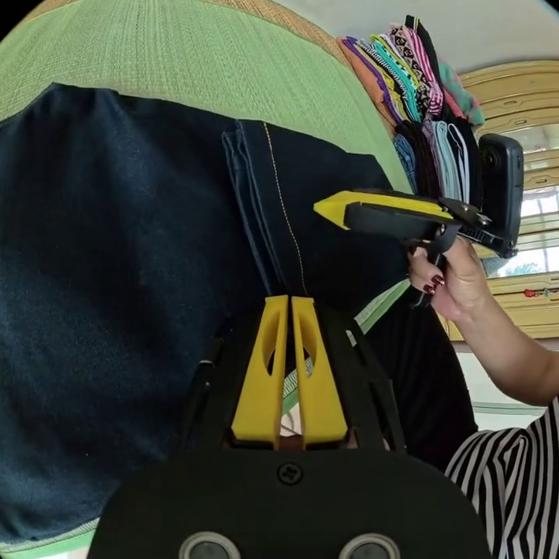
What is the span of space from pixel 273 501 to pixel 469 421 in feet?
1.88

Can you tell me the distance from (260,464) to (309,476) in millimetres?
13

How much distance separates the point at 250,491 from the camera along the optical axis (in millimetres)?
38

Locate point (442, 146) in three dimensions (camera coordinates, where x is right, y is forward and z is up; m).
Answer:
(0.590, 0.613, 0.522)

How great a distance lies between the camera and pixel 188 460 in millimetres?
45

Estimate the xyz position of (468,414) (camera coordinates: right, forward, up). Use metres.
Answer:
(0.431, 0.324, -0.294)

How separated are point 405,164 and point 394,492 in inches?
37.98

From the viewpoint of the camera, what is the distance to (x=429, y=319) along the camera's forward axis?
454mm

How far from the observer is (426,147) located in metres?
0.65

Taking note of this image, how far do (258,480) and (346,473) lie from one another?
22 mm

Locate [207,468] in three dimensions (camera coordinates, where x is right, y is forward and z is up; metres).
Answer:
(-0.020, 0.043, -0.048)

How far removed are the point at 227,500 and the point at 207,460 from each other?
12 mm

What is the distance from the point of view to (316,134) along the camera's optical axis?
37.8 cm

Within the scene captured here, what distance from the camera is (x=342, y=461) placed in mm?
43

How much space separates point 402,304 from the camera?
46.8 cm

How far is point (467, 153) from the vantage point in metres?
0.56

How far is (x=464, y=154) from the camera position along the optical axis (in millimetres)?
573
